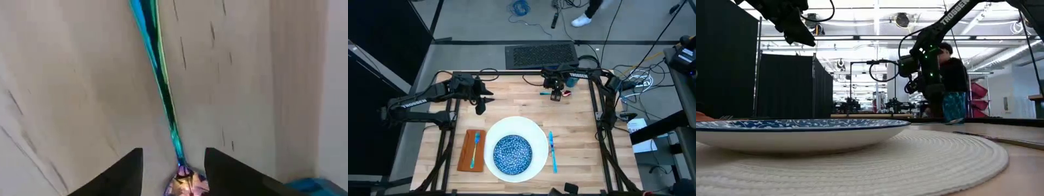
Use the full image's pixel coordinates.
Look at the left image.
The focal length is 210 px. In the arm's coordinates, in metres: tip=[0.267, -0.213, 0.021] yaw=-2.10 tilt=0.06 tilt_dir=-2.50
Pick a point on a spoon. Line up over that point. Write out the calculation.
Spoon: at (164, 98)
Spot straight below the gripper: (168, 134)
Offset right in the image ≈ -0.003 m
Offset up in the image ≈ 0.023 m
Image right, in the arm's axes = (cos(yaw), sin(yaw)) = (cos(-2.10), sin(-2.10)) = (-0.505, -0.863)
Image up, in the arm's axes = (-sin(yaw), cos(yaw)) = (0.863, -0.505)
Move = offset right × image right + offset up × image up = -0.003 × (-0.505, -0.863) + 0.023 × (0.863, -0.505) = (0.021, -0.009) m
New position = tip + move = (0.267, -0.213) + (0.021, -0.009) = (0.288, -0.222) m
Distance to move = √(0.021² + (-0.009)²) = 0.023 m
Lined up before the move (within 0.02 m)? 0.023 ≥ 0.02, so no
